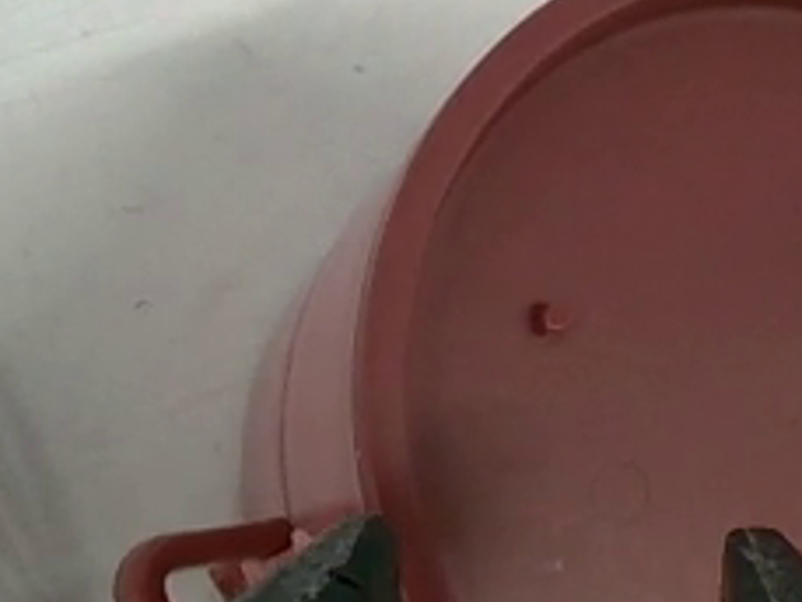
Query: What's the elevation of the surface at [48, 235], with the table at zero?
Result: About 0.000 m
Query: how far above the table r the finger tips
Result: About 0.174 m
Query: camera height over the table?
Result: About 0.316 m
